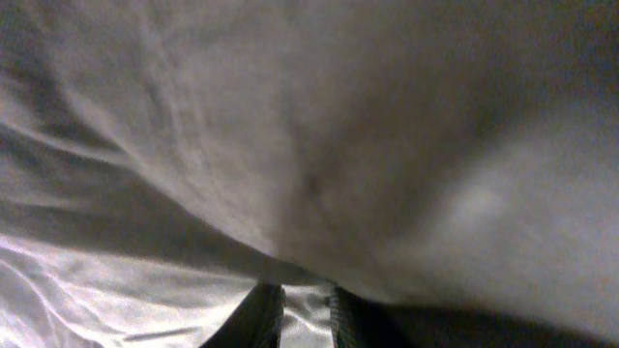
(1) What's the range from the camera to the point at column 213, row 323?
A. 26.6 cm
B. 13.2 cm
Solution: B.
